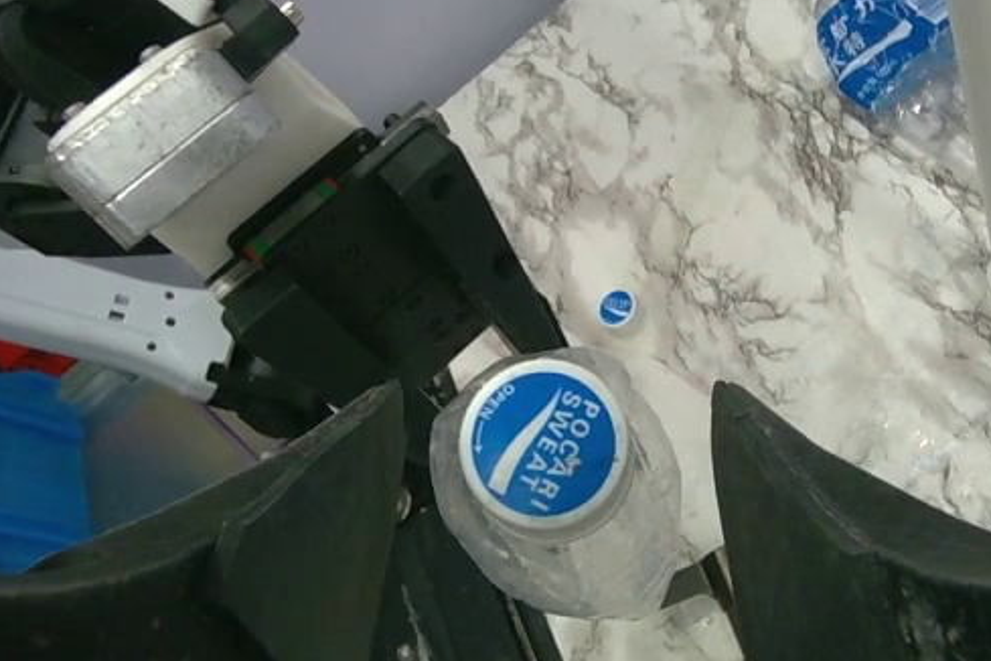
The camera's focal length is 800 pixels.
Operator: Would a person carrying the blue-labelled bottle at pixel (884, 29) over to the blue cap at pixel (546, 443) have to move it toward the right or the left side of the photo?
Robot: left
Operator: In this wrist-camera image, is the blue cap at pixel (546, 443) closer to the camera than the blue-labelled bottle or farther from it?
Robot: closer
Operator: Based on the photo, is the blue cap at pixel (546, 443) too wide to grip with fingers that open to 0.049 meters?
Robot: nope
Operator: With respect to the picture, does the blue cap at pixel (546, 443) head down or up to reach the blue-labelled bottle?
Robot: up
